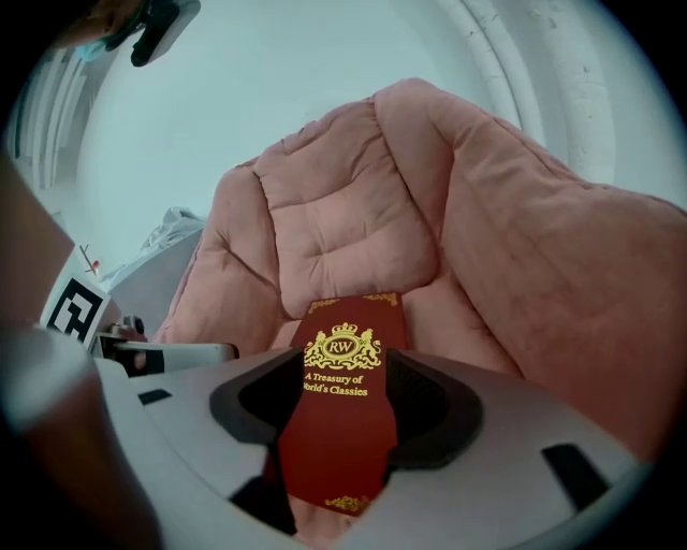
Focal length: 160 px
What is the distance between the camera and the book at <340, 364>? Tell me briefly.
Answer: Looking through the camera, the book at <340, 364> is about 17.8 centimeters away.
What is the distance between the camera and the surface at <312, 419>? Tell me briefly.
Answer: Looking through the camera, the surface at <312, 419> is about 12.9 centimeters away.
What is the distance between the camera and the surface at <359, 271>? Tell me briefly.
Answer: Looking through the camera, the surface at <359, 271> is about 31.8 centimeters away.
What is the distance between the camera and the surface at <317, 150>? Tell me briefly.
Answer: Looking through the camera, the surface at <317, 150> is about 32.5 centimeters away.
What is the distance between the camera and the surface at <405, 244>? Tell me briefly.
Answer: Looking through the camera, the surface at <405, 244> is about 27.7 centimeters away.
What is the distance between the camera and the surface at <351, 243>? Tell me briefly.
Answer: Looking through the camera, the surface at <351, 243> is about 35.2 centimeters away.
